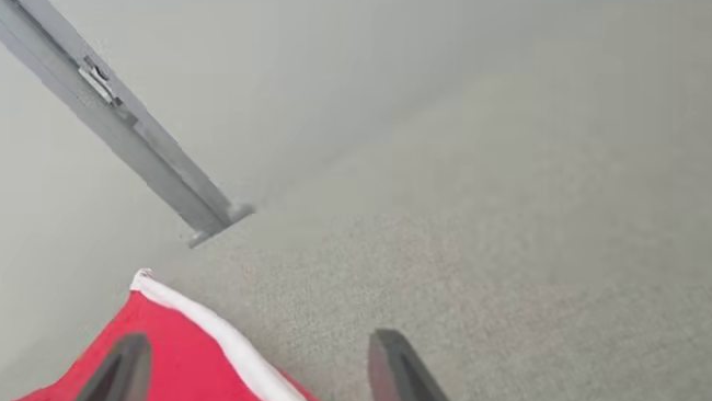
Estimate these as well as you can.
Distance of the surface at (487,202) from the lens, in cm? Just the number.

30.1

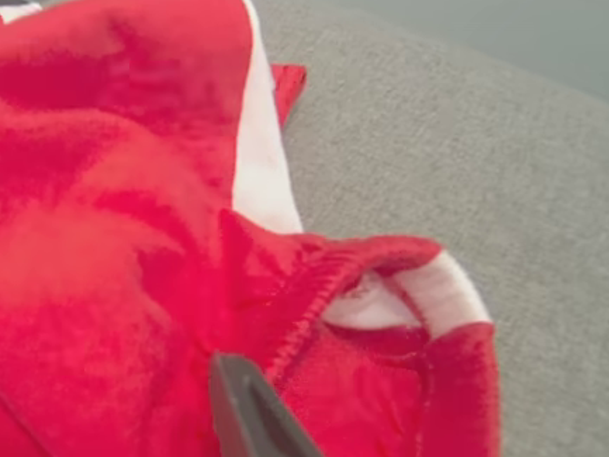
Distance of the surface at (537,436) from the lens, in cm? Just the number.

20.4

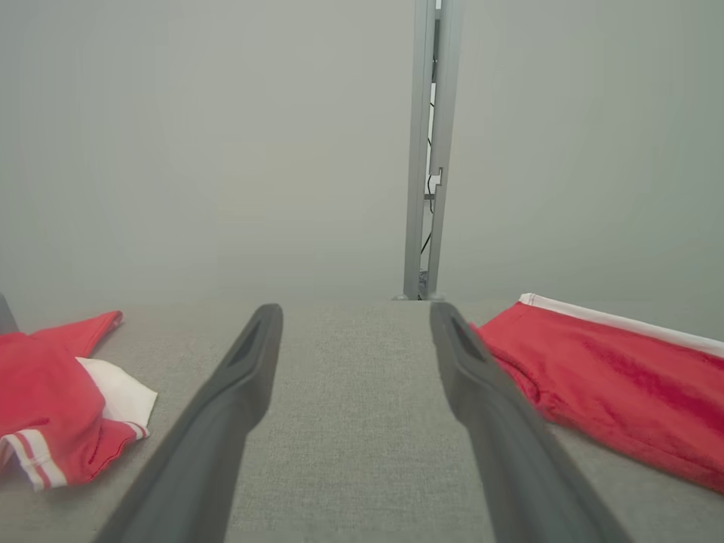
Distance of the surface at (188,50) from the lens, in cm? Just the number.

62.6

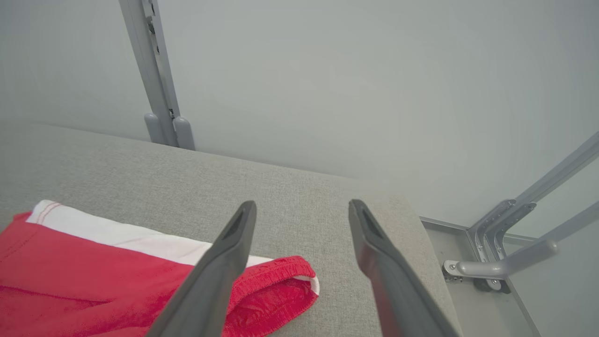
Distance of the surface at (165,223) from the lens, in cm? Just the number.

24.8

